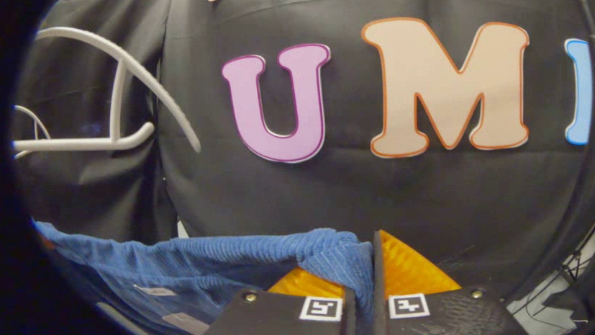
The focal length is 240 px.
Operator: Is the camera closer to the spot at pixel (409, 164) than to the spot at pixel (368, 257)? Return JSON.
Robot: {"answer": false}
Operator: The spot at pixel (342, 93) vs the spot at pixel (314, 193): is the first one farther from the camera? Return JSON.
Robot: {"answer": false}
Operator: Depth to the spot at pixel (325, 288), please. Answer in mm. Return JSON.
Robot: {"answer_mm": 90}
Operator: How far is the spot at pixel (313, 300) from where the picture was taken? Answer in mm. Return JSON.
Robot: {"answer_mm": 75}
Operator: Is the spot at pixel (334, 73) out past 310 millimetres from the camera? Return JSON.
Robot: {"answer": true}
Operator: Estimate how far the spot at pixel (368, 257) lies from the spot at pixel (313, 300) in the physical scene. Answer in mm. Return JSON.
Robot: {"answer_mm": 45}
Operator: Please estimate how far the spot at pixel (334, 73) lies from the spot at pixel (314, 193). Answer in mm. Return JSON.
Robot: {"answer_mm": 299}
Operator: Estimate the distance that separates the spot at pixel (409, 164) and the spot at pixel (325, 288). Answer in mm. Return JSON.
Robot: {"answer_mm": 406}
